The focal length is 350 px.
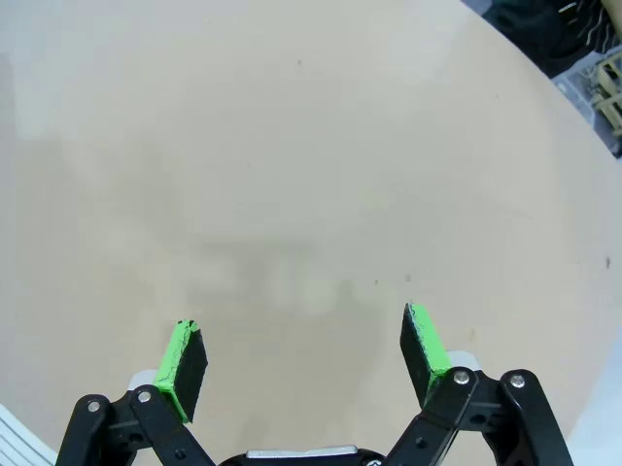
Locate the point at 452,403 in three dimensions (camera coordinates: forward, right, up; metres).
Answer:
(0.079, 0.036, -0.042)

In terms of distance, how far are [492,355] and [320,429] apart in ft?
0.515

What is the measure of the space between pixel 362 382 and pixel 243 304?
104 millimetres

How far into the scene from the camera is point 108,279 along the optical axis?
22.7cm

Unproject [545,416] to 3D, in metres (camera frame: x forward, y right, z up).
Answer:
(0.068, 0.060, -0.045)

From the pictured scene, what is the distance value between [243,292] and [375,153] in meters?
0.148

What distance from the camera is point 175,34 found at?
0.266 metres

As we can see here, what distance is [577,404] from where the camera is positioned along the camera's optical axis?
0.896 ft

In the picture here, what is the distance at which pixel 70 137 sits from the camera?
0.237m

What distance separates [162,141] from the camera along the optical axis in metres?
0.249

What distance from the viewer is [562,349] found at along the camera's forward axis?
27.7 centimetres

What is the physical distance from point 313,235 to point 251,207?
50 mm

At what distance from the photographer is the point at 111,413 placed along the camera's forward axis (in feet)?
0.265

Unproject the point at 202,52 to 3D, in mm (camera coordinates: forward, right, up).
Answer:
(266, -95, 162)

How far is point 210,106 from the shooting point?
259 mm

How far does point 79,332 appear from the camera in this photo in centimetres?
21.6

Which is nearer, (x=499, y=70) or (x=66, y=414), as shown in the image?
(x=66, y=414)

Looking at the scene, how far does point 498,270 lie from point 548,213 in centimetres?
9.3

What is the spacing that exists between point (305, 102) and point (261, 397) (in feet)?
0.752

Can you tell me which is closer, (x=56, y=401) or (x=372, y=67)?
(x=56, y=401)
